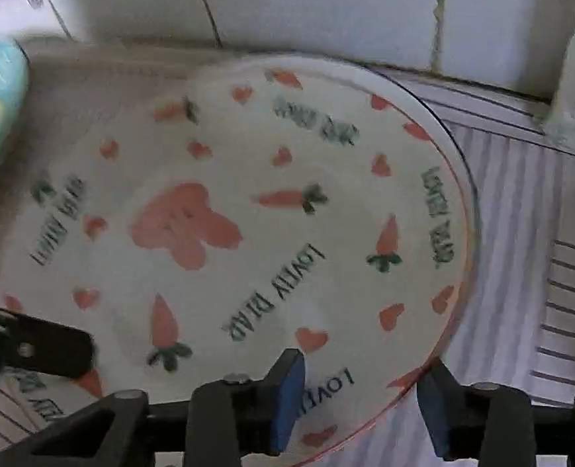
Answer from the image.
Q: What's the depth to the point at column 155, row 127?
[A] 22.2 cm
[B] 73.6 cm
[C] 40.4 cm
A: [A]
Q: Find the distance between the point at column 38, row 96 and the point at column 161, row 105.
[A] 29.5 cm
[B] 13.1 cm
[C] 8.7 cm
[D] 19.6 cm
A: [D]
Q: Seen from the camera, which is farther off, the point at column 161, row 105 or the point at column 404, row 16?
[A] the point at column 404, row 16
[B] the point at column 161, row 105
A: [A]
Q: In this picture, how far from the camera is the point at column 507, row 165?
[A] 14.2 cm
[B] 24.2 cm
[C] 8.4 cm
[D] 40.9 cm
A: [B]
